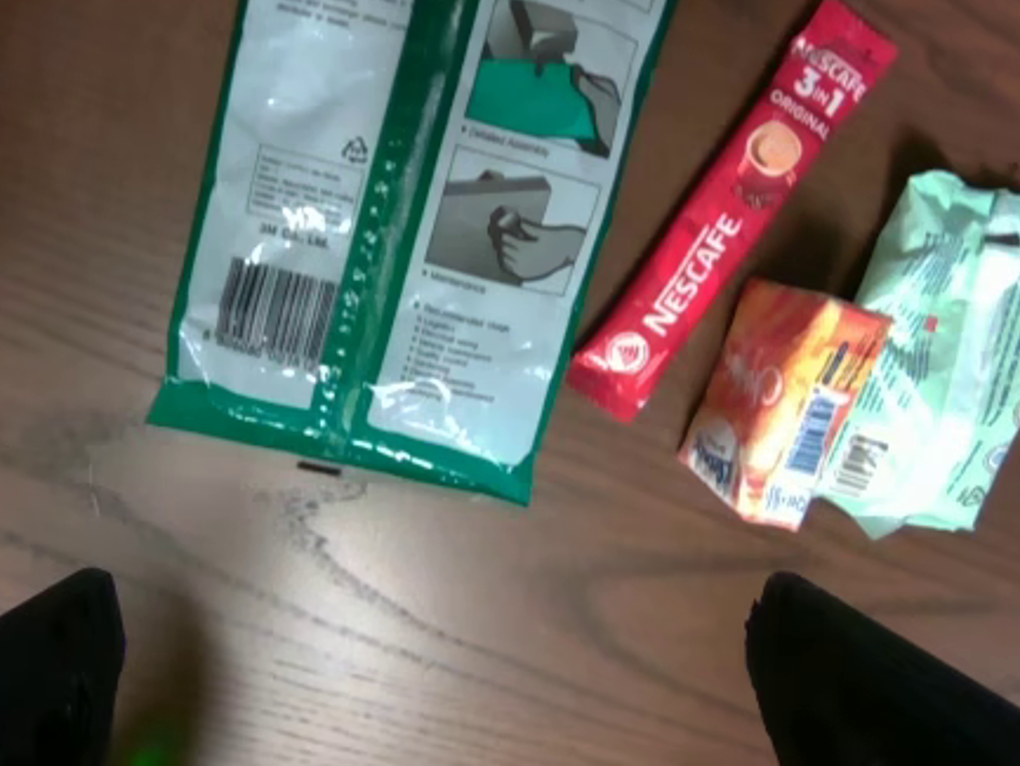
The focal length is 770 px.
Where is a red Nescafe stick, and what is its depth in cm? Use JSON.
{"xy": [839, 57], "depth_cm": 25.2}
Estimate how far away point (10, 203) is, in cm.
25.6
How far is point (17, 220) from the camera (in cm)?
25.7
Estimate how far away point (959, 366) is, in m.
0.262
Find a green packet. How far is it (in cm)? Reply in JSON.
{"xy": [985, 274], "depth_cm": 25.9}
